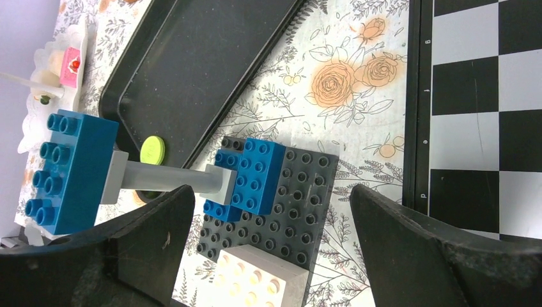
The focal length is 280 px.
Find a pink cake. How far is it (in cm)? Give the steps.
Position in the image: (72, 54)
Edge pixels: (68, 86), (72, 48)
Size in pixels = sqrt((72 - 68)^2 + (86 - 48)^2) = 38 px
Real size ≈ 7.3 cm
Depth = focal length * real size / size in pixels = 280 * 7.3 / 38 = 53.8 cm
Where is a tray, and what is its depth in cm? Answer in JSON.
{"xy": [202, 43], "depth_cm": 35.3}
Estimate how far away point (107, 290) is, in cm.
7.2
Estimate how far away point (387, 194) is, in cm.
20.9
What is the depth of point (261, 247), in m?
0.249
